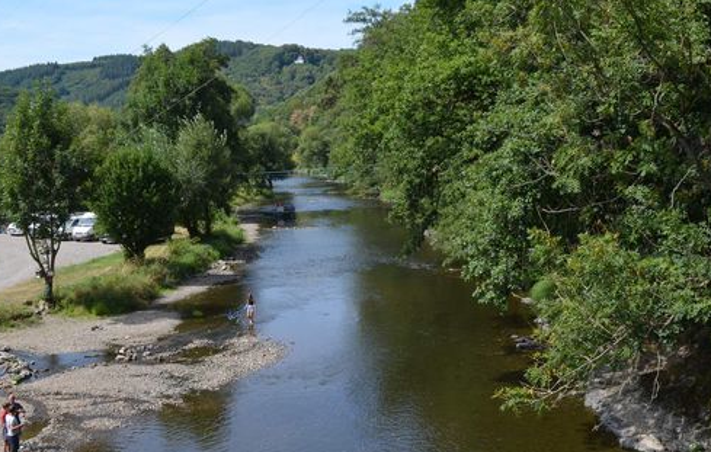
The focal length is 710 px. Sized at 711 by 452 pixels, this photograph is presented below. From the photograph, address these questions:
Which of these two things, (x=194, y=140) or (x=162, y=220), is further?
(x=194, y=140)

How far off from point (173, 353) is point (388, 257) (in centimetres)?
2424

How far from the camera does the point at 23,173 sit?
37367mm

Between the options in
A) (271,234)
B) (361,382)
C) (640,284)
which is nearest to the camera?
(640,284)

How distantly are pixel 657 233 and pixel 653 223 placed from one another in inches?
29.6

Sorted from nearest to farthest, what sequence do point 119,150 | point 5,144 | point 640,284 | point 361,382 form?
point 640,284
point 361,382
point 5,144
point 119,150

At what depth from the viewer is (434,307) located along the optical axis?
3780 cm

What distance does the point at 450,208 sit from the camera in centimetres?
3005

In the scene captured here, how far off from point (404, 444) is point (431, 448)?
33.8 inches

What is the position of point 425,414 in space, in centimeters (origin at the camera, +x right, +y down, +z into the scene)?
(232, 627, 2381)

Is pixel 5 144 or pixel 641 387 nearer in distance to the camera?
pixel 641 387

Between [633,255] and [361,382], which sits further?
[361,382]

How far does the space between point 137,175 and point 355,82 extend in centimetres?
1963

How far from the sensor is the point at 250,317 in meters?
36.4

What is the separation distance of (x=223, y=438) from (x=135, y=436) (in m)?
2.84

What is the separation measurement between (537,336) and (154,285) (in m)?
30.9

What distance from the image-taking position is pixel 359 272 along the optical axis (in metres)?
48.3

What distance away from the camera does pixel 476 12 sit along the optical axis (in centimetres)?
2157

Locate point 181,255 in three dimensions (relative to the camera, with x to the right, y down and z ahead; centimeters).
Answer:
(-1234, 205, 5034)

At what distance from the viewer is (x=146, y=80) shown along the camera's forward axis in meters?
69.1

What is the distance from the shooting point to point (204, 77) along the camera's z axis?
220 feet

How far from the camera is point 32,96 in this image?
38071mm

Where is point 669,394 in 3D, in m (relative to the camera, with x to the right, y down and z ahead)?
(9.47, 5.08, 21.72)
